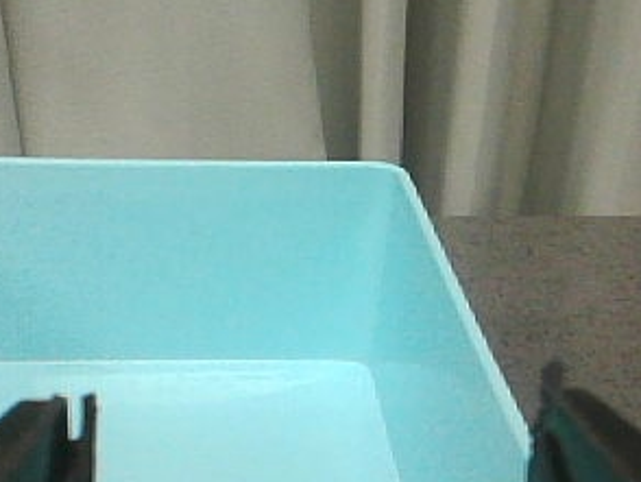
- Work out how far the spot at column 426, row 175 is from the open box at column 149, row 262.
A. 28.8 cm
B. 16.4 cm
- A.
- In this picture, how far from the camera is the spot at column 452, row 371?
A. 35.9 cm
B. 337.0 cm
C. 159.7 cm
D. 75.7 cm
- A.
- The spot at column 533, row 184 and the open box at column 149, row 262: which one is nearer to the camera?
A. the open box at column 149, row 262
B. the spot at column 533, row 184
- A.
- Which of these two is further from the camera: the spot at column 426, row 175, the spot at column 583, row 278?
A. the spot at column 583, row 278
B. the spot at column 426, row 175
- B.
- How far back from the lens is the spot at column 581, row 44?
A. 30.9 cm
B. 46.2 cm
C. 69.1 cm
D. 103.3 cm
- C.
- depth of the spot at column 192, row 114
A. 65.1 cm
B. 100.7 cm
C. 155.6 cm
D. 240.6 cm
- A.
